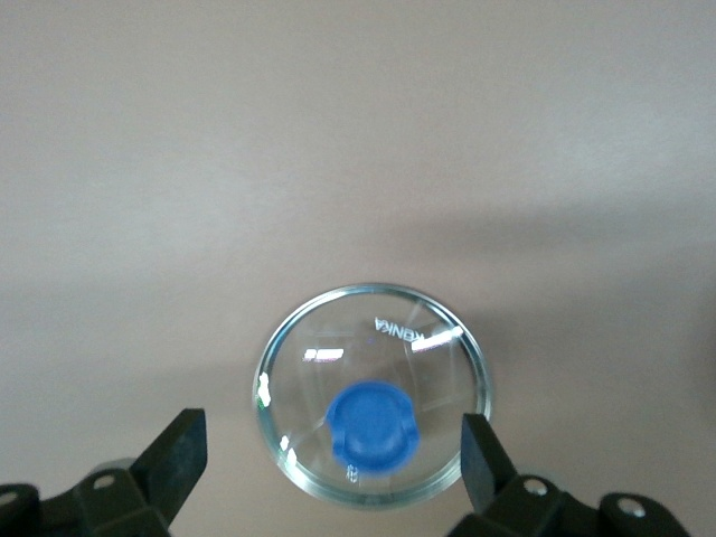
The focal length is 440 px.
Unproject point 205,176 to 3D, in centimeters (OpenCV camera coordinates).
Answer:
(-11.1, -6.9, 30.7)

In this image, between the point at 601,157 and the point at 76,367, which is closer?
the point at 601,157

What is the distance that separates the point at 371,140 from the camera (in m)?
0.30

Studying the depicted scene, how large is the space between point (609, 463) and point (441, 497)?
0.13 metres

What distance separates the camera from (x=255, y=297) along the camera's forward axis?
317 mm

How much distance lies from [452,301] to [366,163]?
0.380 feet

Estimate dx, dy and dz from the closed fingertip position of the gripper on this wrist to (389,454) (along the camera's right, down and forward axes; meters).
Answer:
(0.028, 0.052, 0.108)

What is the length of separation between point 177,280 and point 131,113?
12.1 centimetres

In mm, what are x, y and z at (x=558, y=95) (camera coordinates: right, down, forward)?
(135, -122, 295)

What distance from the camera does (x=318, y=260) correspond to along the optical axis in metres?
0.31

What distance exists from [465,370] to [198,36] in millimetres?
302

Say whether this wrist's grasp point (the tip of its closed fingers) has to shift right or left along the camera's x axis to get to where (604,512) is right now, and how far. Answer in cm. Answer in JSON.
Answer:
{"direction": "right", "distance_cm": 6.5}

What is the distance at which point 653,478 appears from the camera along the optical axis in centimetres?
32.7

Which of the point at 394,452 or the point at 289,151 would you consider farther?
the point at 289,151

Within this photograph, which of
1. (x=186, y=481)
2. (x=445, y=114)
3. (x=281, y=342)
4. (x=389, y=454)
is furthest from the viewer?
(x=281, y=342)

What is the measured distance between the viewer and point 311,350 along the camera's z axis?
0.32 metres

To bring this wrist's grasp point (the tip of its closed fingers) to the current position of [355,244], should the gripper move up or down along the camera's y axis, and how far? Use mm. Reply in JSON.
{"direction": "up", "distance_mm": 83}

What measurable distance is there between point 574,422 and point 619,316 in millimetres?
86

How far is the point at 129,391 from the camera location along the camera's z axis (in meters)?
0.33

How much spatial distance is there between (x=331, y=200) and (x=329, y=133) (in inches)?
1.82

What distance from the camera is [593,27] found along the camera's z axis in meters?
0.29

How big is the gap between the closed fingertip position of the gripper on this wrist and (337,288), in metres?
0.16

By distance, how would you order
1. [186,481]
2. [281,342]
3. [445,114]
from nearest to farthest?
[186,481], [445,114], [281,342]

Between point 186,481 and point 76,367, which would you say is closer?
point 186,481

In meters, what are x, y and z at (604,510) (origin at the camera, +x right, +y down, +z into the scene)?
(0.055, 0.053, 0.096)

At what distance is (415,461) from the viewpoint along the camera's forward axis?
330 millimetres

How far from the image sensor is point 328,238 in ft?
1.02
